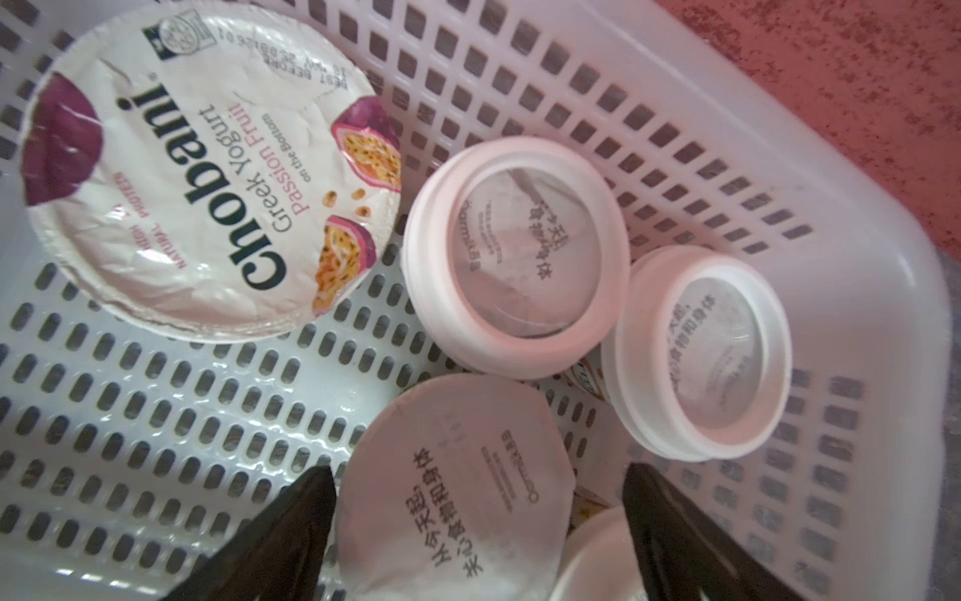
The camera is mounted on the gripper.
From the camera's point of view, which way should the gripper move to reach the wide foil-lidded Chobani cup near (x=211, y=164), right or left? Left.
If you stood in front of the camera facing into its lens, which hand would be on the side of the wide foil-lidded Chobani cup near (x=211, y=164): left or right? Right.
